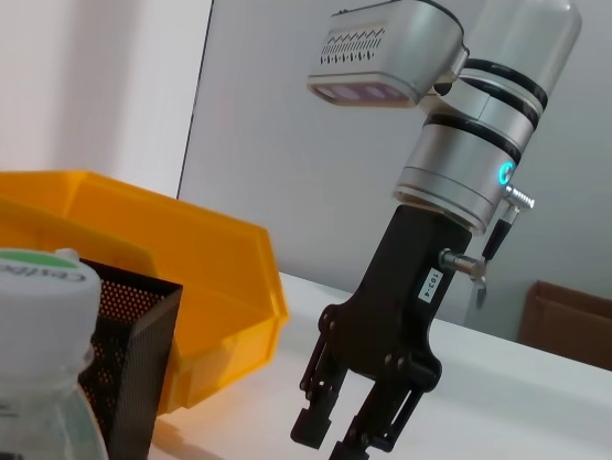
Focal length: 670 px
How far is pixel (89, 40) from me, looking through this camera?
The depth is 64 cm.
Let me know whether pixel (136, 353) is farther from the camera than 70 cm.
No
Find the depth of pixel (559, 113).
256 cm.
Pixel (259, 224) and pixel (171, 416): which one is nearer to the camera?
That's pixel (171, 416).
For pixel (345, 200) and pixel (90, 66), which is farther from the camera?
It would be pixel (345, 200).
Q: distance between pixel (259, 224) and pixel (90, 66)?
Around 31 cm.
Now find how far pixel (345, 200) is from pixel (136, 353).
55 cm
